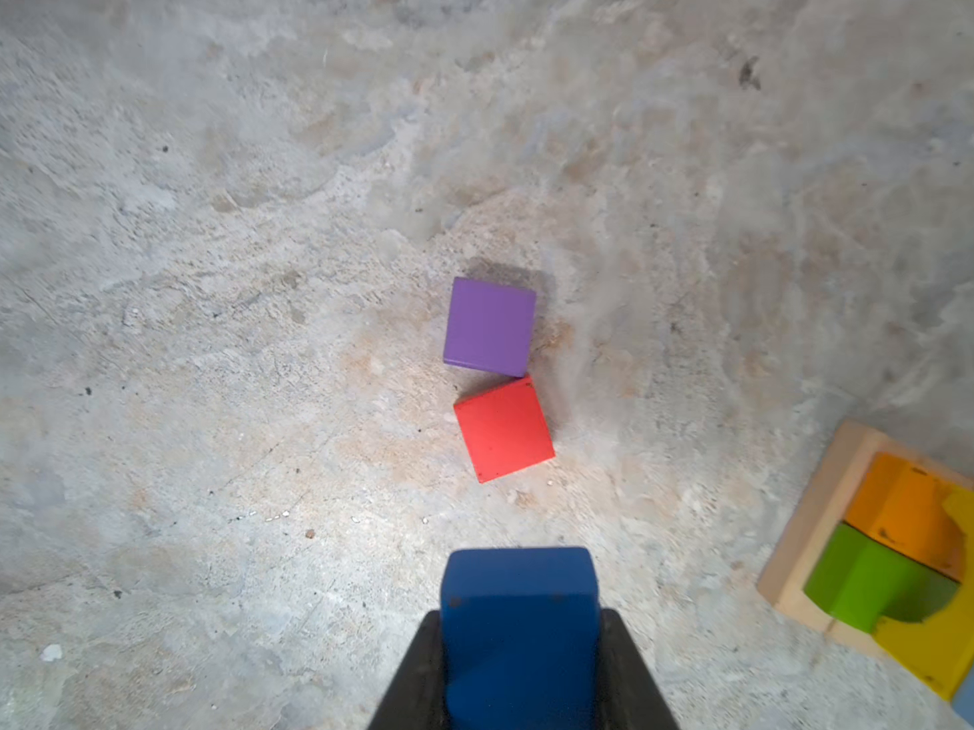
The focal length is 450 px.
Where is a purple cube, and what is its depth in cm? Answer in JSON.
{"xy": [489, 326], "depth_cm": 16.0}
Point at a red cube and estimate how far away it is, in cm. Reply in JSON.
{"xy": [503, 427], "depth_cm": 16.4}
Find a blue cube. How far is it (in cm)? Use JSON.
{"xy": [519, 635], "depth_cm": 8.4}
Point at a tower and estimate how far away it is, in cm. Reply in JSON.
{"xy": [911, 559], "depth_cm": 15.9}
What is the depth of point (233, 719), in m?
0.190
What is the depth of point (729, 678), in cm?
19.4
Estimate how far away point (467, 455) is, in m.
0.180
